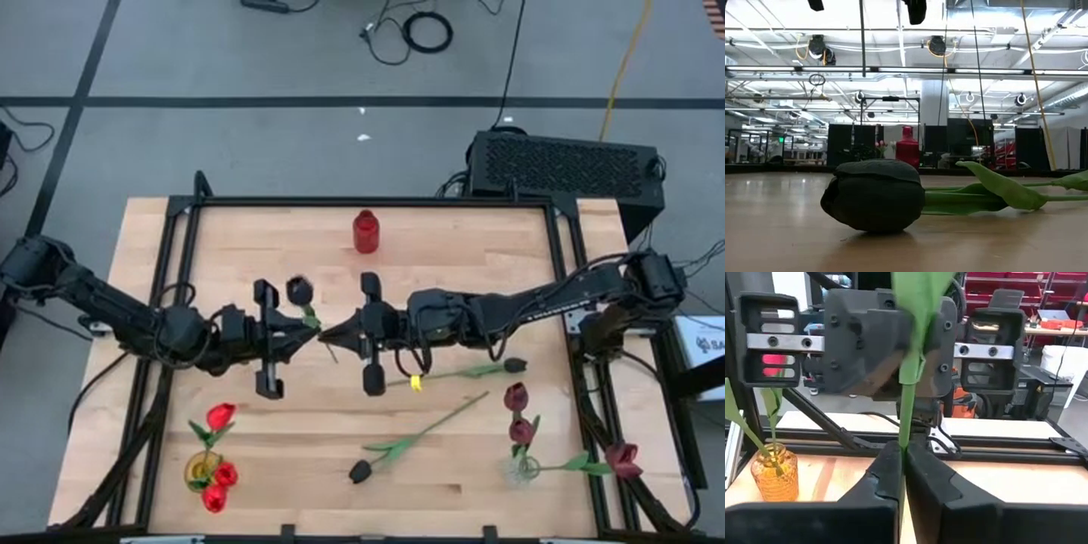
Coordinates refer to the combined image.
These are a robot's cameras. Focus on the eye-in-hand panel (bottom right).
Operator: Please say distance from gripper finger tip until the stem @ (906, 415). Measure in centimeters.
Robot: 1.8
